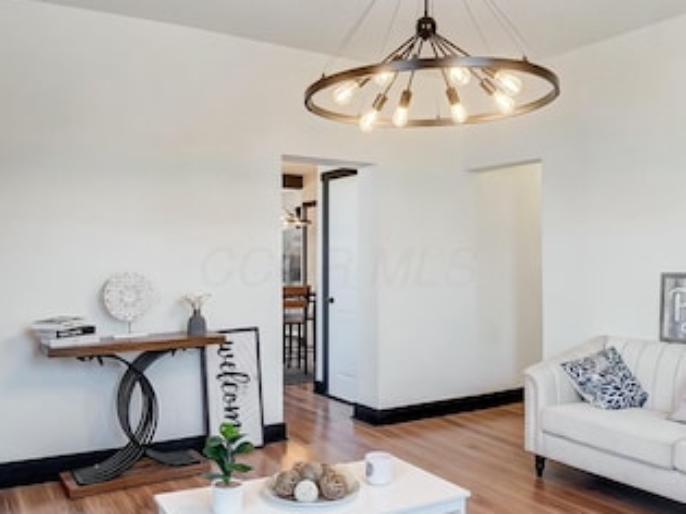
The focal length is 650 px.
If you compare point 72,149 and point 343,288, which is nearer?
point 72,149

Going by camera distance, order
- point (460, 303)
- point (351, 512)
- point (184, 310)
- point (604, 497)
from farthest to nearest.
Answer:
point (460, 303), point (184, 310), point (604, 497), point (351, 512)

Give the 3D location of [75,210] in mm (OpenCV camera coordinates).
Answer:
(-1688, -294, 4083)

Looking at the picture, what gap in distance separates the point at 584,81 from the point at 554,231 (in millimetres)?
1128

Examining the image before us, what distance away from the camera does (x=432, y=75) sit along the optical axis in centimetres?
568

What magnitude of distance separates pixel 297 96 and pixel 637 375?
10.1 ft

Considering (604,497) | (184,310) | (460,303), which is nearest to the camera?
(604,497)

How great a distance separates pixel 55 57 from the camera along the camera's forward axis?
403 cm

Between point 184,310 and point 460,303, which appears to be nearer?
point 184,310

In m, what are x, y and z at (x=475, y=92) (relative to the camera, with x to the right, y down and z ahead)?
(1.17, -1.45, 5.77)

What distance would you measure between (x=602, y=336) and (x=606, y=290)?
0.33 meters

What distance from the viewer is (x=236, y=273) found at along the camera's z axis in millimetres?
4703

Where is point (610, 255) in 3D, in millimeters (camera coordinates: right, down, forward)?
(1898, -7, 4635)

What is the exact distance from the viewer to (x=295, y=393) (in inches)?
261

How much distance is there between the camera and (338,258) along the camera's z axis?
628cm

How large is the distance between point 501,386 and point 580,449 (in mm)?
2263

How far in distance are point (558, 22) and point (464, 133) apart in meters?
1.60

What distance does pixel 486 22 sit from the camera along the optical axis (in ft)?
14.1

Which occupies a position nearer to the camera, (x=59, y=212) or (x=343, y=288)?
(x=59, y=212)

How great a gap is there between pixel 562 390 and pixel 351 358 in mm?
2298

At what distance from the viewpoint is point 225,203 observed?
15.2 ft

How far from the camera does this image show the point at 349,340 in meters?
6.09

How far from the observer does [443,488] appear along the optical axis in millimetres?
2526
